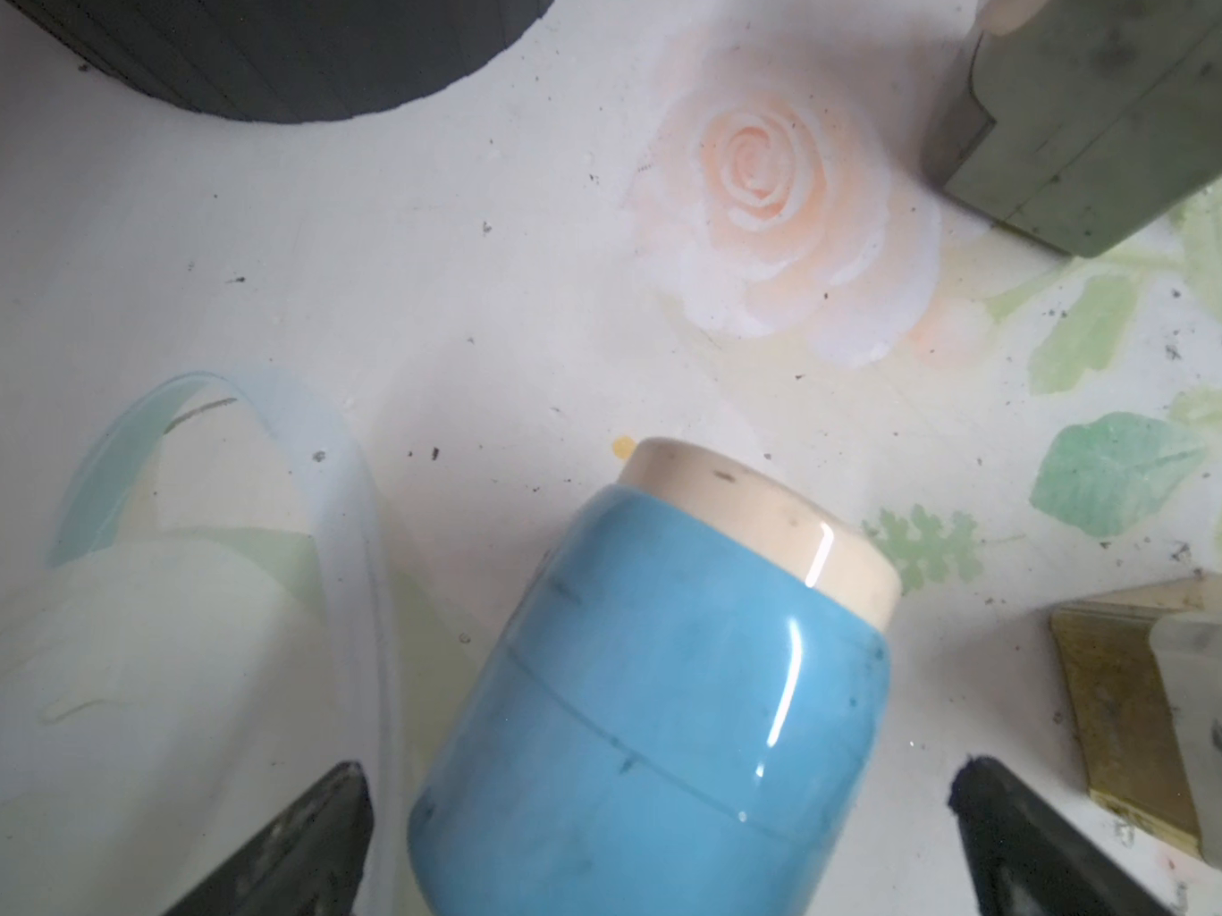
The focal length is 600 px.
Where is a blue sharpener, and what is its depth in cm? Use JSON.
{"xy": [650, 729], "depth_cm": 7.3}
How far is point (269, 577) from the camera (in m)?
0.15
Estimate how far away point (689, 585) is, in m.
0.08
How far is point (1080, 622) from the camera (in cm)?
15.0
